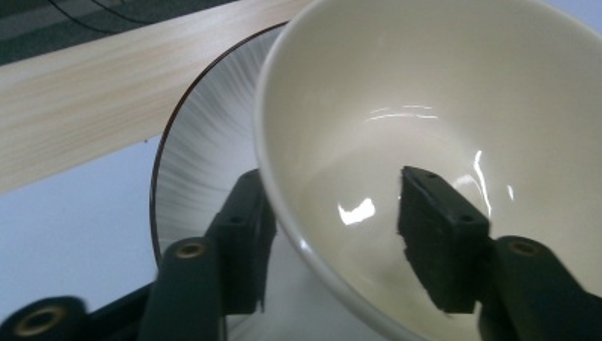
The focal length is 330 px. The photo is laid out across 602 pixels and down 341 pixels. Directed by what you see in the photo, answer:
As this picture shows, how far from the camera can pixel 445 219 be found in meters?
0.07

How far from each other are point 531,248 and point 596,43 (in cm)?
8.1

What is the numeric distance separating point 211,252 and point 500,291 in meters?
0.06

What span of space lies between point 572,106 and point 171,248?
0.460 ft

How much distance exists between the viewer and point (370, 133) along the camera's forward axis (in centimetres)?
14.6

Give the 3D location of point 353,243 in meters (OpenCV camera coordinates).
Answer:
(0.021, 0.030, 0.133)

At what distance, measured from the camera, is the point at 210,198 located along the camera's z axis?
0.13 meters

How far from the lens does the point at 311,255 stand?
0.07m

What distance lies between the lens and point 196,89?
0.440 ft

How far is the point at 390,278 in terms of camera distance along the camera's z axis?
0.394ft

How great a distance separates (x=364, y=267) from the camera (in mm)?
128

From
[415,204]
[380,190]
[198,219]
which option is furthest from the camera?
[380,190]

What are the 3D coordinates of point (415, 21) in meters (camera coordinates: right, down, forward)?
(0.043, -0.056, 0.123)

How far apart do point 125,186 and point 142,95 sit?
75 mm

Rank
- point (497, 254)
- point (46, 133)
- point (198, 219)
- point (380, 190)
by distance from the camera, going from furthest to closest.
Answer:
point (46, 133) > point (380, 190) > point (198, 219) > point (497, 254)

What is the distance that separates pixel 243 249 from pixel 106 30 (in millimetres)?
1370

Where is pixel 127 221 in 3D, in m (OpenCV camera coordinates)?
(-0.073, 0.021, 0.137)

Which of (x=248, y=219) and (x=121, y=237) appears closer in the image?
(x=248, y=219)

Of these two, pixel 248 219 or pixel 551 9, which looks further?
pixel 551 9

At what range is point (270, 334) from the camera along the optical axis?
0.11 m

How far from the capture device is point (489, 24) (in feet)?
0.39

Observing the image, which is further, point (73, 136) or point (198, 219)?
point (73, 136)

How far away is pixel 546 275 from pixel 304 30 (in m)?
0.09
